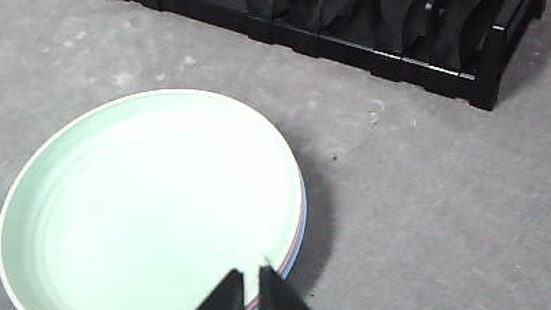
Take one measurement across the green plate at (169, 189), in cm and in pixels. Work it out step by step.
Actual size ≈ 20.2 cm
Edge pixels: (4, 286), (294, 158)
Apparent size = √((294 − 4)² + (286 − 158)²) = 317 px
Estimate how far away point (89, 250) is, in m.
0.426
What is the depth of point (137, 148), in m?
0.465
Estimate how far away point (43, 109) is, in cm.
54.1
